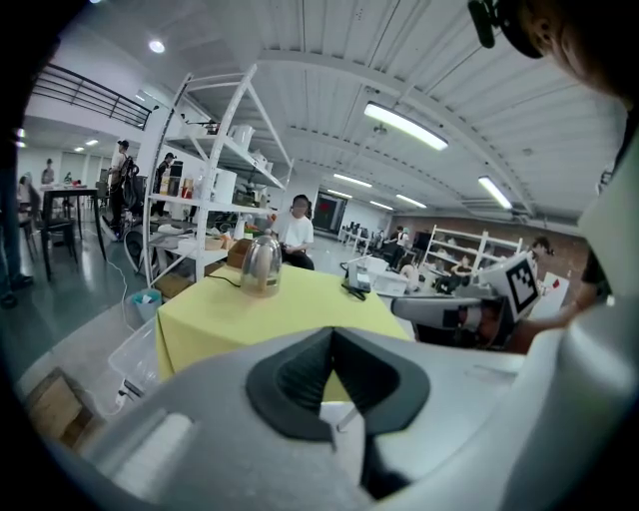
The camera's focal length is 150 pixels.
Input: In the actual world, the point at column 325, row 219 is how far from the point at column 432, row 158 (meters)?
Output: 3.79
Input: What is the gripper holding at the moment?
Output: The gripper does not appear to be holding anything.
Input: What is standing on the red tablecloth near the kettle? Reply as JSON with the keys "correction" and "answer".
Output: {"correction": "The tablecloth is yellow, not red.", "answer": "A dark device that looks like a desk phone is also on the table."}
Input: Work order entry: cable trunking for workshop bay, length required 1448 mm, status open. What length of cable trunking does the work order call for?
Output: The work order calls for 1448 mm of cable trunking.
Input: Quick one: depth of the point at column 449, row 250 (meters)?
Output: 4.04
Input: What's the depth to the point at column 277, row 196 (meters)?
Output: 5.29
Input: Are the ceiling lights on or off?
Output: Switched on
Input: farther from camera: the point at column 333, row 194 or the metal shelving rack at column 205, row 191?
Output: point at column 333, row 194
